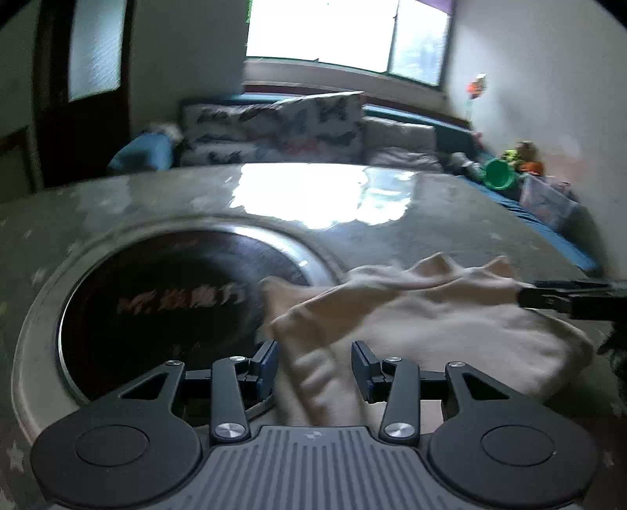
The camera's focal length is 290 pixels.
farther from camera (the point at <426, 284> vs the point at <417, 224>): The point at <417, 224>
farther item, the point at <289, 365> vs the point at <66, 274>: The point at <66, 274>
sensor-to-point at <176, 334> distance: 20 centimetres
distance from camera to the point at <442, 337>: 19 centimetres
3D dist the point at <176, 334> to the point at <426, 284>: 21 centimetres
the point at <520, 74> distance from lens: 146 centimetres
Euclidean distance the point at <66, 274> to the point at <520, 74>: 278 centimetres
